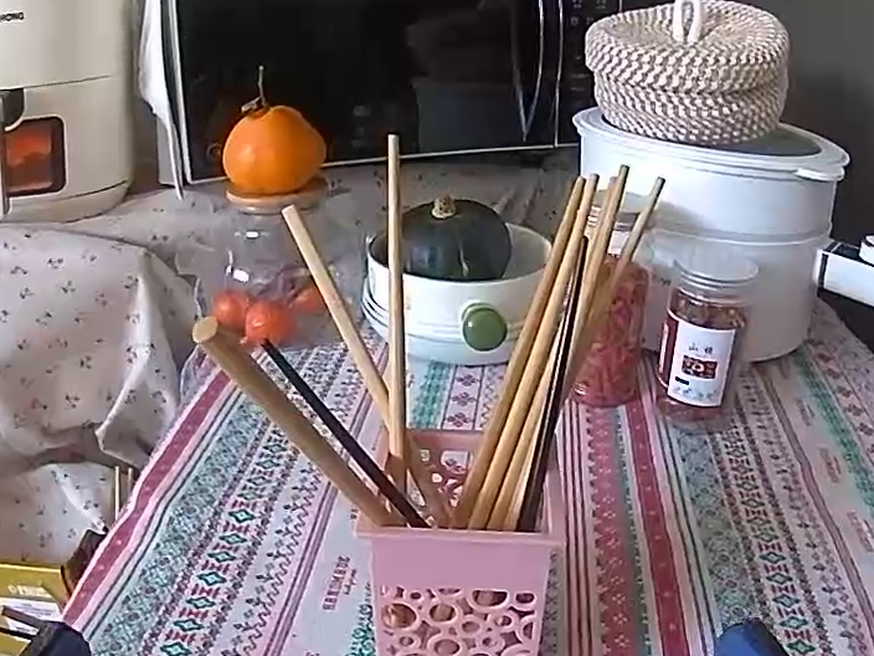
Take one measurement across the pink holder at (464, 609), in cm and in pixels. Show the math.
Real span ~ 7.2 cm
Edge pixels: (373, 617), (548, 590)
Span in pixels = sqrt((548 - 373)**2 + (617 - 590)**2) = 177 px
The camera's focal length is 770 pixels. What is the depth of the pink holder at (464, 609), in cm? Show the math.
Distance = focal length * real span / span in pixels = 770 * 7.2 / 177 = 31.3 cm
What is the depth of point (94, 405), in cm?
72.3
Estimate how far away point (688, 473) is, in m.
0.480
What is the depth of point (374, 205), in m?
0.749
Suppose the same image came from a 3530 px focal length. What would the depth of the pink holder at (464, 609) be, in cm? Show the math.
Distance = focal length * real span / span in pixels = 3530 * 7.2 / 177 = 143.6 cm
